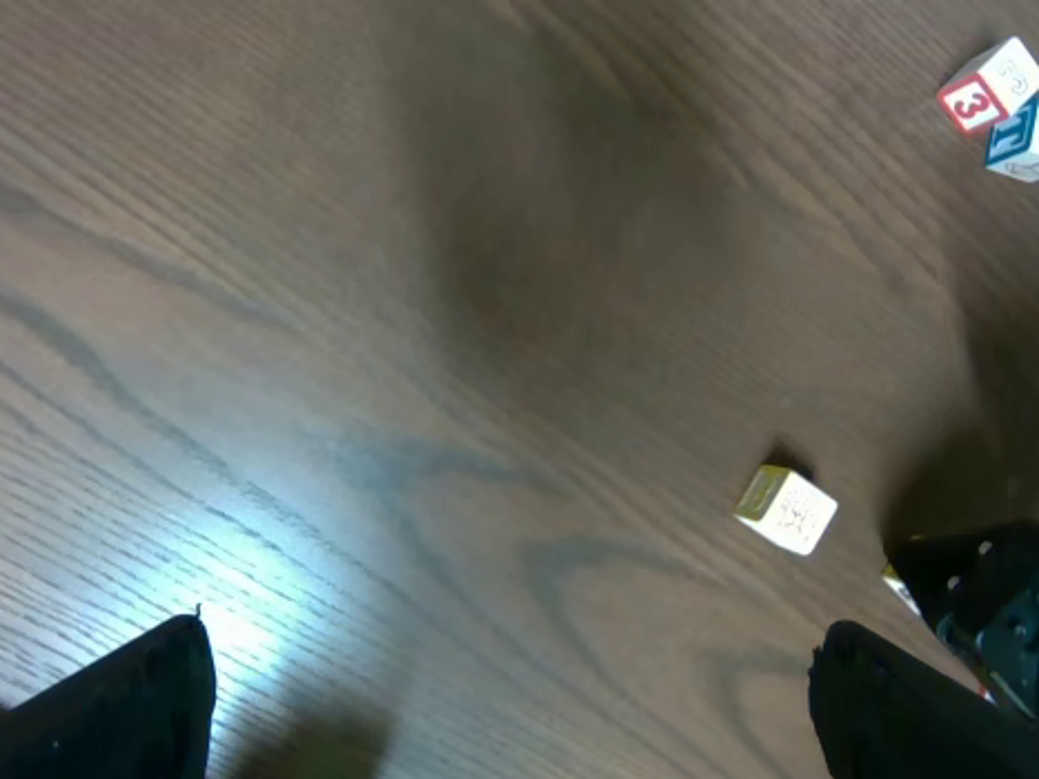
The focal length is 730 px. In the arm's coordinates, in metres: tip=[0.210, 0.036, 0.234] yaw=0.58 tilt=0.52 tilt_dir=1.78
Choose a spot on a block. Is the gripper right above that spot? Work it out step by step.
Block: at (991, 87)
Where the gripper would land: (403, 486)
Offset right in the picture ≈ 0.288 m
Offset up in the picture ≈ 0.203 m
Picture right, in the arm's axes = (cos(yaw), sin(yaw)) = (cos(0.58), sin(0.58)) = (0.836, 0.548)
Picture up, in the arm's axes = (-sin(yaw), cos(yaw)) = (-0.548, 0.836)
Move = offset right * picture right + offset up * picture up = 0.288 * (0.836, 0.548) + 0.203 * (-0.548, 0.836) = (0.130, 0.328) m
Goal = tip + move = (0.210, 0.036) + (0.130, 0.328) = (0.340, 0.364) m
Distance to move = sqrt(0.130^2 + 0.328^2) = 0.353 m
Lined up (within 0.02 m)? 0.353 >= 0.02, so no
